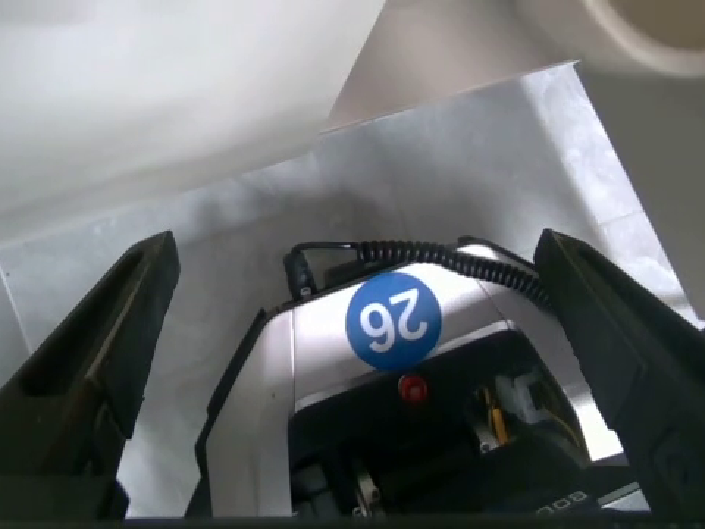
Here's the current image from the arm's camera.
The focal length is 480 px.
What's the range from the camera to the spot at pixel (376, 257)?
It's 479 mm away.
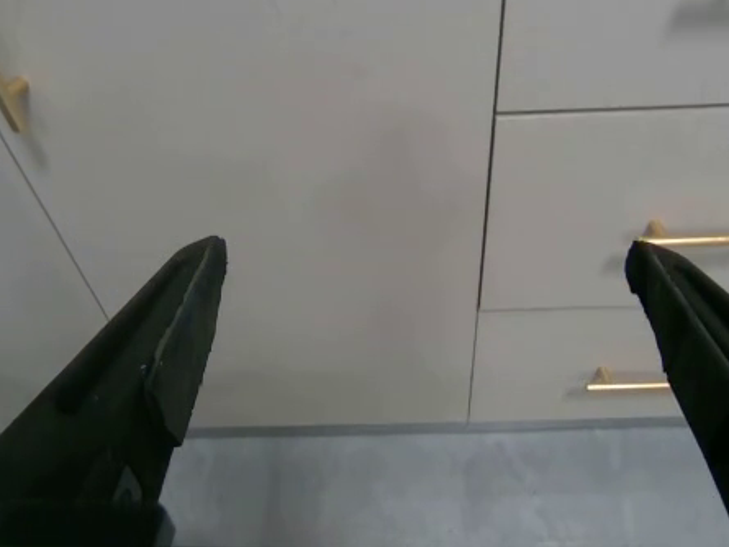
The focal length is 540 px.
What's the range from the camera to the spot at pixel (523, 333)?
It's 581 mm away.
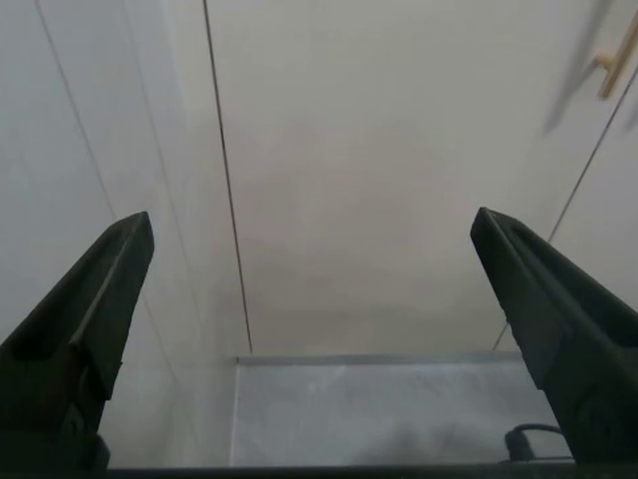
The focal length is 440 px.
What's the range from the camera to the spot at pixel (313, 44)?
It's 363 mm away.
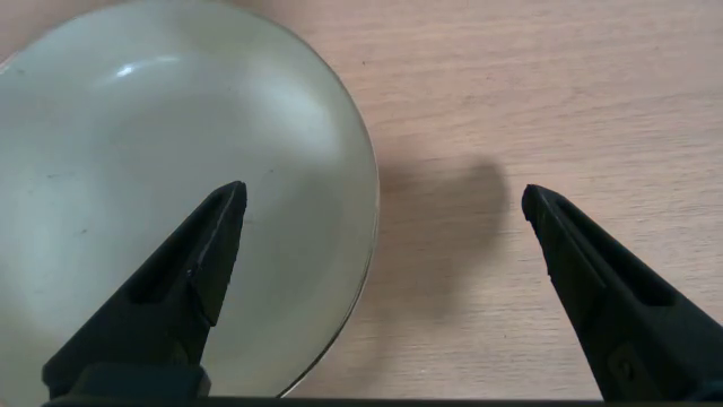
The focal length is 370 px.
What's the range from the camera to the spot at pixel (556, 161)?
It's 141 mm away.
